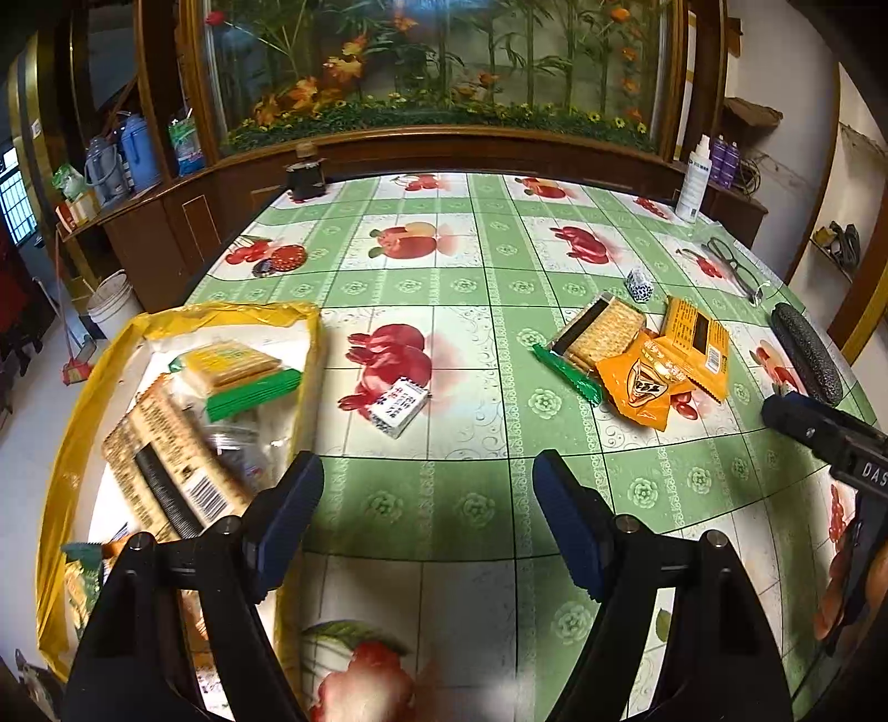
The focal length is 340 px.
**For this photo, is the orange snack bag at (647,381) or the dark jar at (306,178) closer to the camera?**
orange snack bag

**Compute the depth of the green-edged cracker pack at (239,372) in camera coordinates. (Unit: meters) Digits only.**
0.166

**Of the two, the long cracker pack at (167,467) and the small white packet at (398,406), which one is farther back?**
small white packet

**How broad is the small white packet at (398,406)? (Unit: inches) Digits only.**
0.9

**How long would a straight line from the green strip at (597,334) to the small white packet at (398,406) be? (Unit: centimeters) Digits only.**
14.9

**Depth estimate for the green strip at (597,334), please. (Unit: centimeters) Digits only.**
22.4

